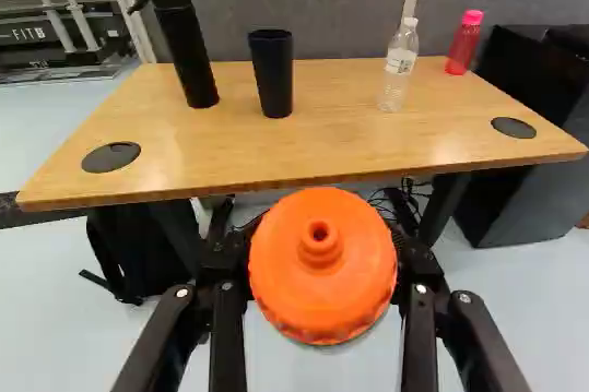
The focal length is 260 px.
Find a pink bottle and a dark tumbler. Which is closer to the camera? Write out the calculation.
Pink bottle: at (464, 42), depth ≈ 76.3 cm
Dark tumbler: at (271, 74), depth ≈ 52.6 cm
Depths: 52.6 < 76.3
Closer to the camera: dark tumbler
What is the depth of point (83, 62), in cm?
245.6
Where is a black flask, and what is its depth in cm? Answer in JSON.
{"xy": [183, 42], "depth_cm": 52.3}
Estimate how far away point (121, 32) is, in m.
2.300
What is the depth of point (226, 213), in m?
1.231
